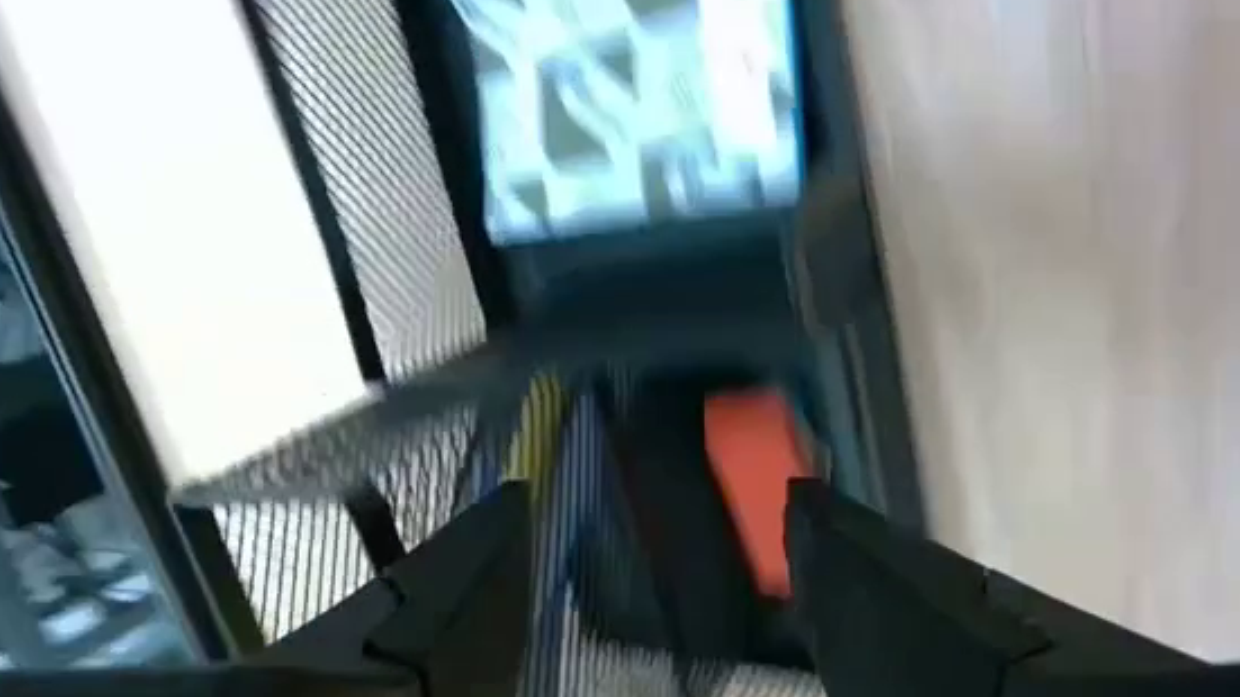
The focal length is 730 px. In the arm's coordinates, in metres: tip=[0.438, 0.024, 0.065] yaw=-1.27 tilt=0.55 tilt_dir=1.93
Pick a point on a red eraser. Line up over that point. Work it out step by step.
Red eraser: at (752, 486)
Where the gripper would land: (779, 376)
Offset right in the picture ≈ -0.004 m
Offset up in the picture ≈ -0.028 m
Picture right, in the arm's axes = (cos(yaw), sin(yaw)) = (cos(-1.27), sin(-1.27)) = (0.296, -0.955)
Picture up, in the arm's axes = (-sin(yaw), cos(yaw)) = (0.955, 0.296)
Move = offset right × picture right + offset up × picture up = -0.004 × (0.296, -0.955) + (-0.028) × (0.955, 0.296) = (-0.028, -0.004) m
New position = tip + move = (0.438, 0.024) + (-0.028, -0.004) = (0.410, 0.020) m
Distance to move = √((-0.028)² + (-0.004)²) = 0.028 m
Already lined up (within 0.02 m)? 0.028 ≥ 0.02, so no
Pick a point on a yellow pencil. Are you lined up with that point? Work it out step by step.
Yellow pencil: at (532, 423)
Where the gripper would land: (779, 376)
Offset right in the picture ≈ -0.038 m
Offset up in the picture ≈ -0.006 m
Picture right, in the arm's axes = (cos(yaw), sin(yaw)) = (cos(-1.27), sin(-1.27)) = (0.296, -0.955)
Picture up, in the arm's axes = (-sin(yaw), cos(yaw)) = (0.955, 0.296)
Move = offset right × picture right + offset up × picture up = -0.038 × (0.296, -0.955) + (-0.006) × (0.955, 0.296) = (-0.017, 0.035) m
New position = tip + move = (0.438, 0.024) + (-0.017, 0.035) = (0.421, 0.059) m
Distance to move = √((-0.017)² + 0.035²) = 0.039 m
Lined up (within 0.02 m)? 0.039 ≥ 0.02, so no
